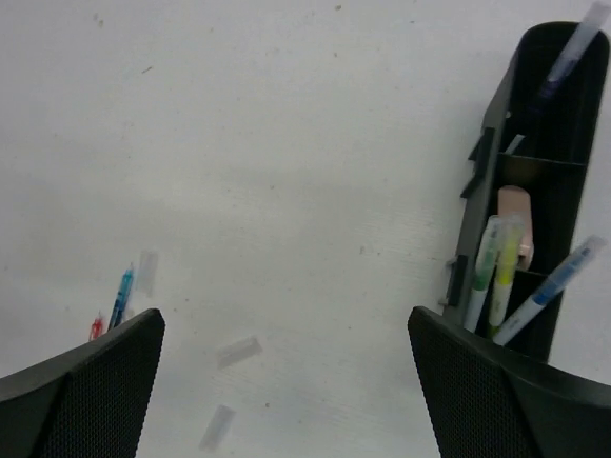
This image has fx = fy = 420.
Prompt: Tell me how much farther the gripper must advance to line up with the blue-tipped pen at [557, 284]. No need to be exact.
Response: About 2 inches along the axis.

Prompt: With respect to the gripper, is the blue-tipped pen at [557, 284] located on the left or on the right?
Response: The answer is right.

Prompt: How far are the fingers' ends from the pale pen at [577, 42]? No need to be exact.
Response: I estimate 10 inches.

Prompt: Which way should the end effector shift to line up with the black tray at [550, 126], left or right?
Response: Pretty sure it's right.

